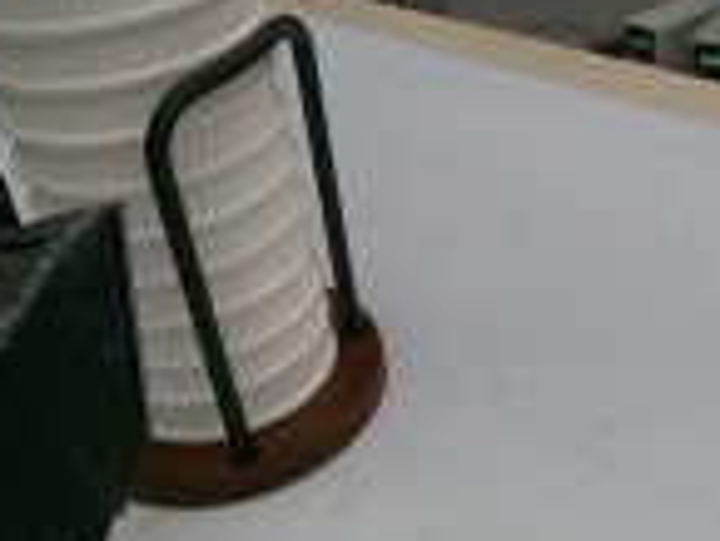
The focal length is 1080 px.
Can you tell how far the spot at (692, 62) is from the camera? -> 1880mm
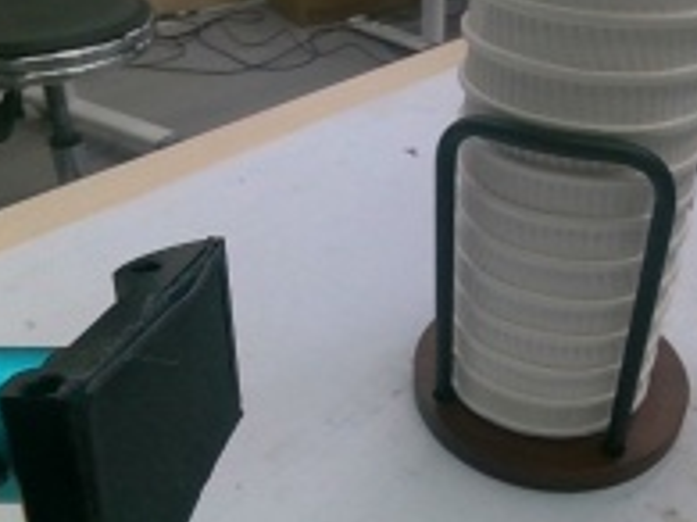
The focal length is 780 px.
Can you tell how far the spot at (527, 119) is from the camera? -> 208mm
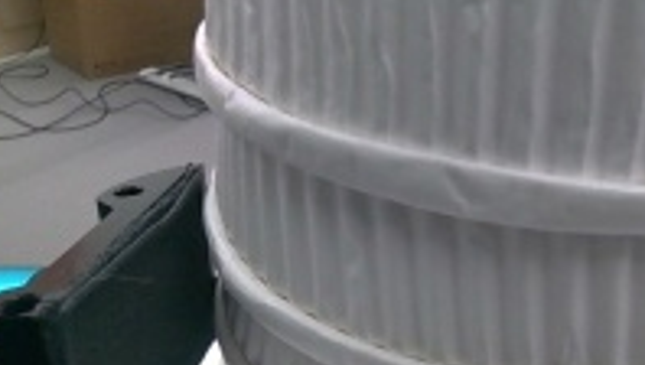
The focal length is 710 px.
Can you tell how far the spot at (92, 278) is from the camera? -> 72mm
